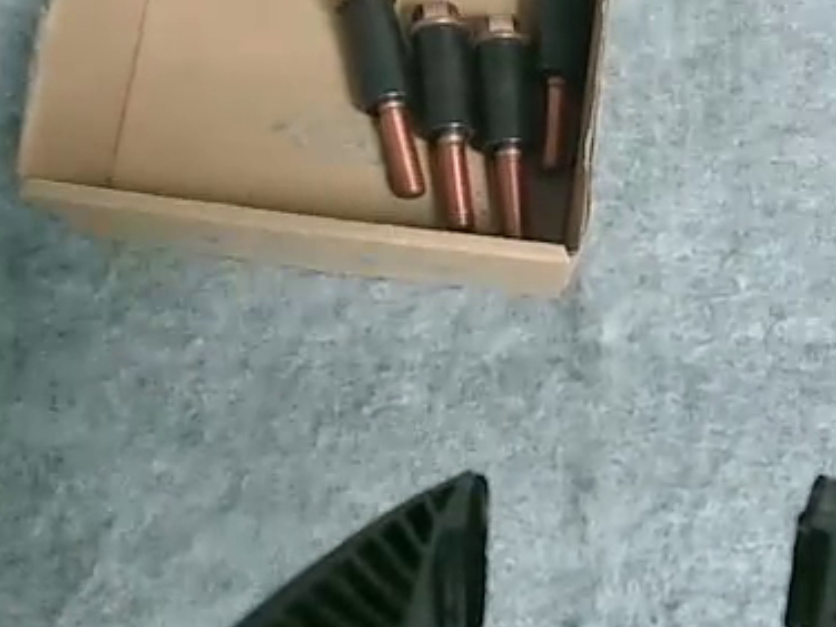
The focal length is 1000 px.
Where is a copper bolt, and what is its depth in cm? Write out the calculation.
Location: (396, 138)
Endpoints: (388, 103), (409, 197)
Apparent span = √((409 - 388)² + (197 - 103)²) = 96 px
Real span ≈ 3.1 cm
Depth = focal length × real span / apparent span = 1000 × 3.1 / 96 = 32.3 cm
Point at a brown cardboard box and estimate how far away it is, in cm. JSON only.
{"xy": [190, 116], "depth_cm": 32.8}
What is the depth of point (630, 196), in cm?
33.3
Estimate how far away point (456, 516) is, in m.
0.119
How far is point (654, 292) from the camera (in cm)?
32.6
